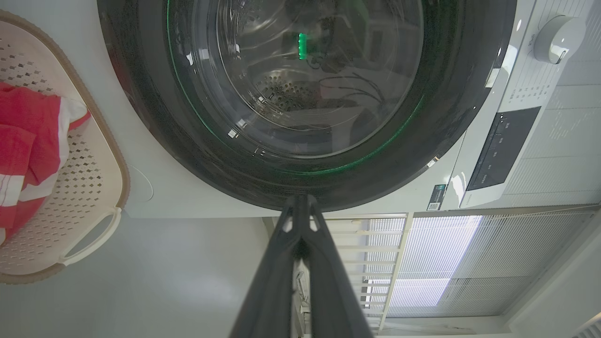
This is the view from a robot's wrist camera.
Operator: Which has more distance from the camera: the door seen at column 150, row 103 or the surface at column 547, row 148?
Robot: The surface at column 547, row 148 is the more distant one.
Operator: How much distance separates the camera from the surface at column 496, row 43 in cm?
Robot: 24 cm, roughly.
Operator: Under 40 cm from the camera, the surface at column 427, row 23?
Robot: yes
